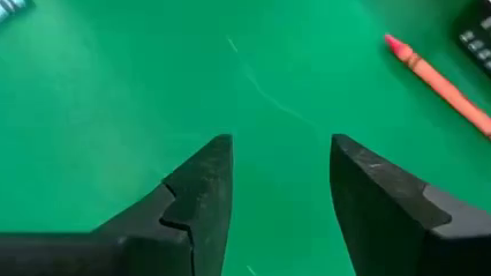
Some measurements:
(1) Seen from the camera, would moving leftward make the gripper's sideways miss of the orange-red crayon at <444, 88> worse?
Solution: yes
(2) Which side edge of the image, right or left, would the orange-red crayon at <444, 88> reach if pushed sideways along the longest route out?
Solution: left
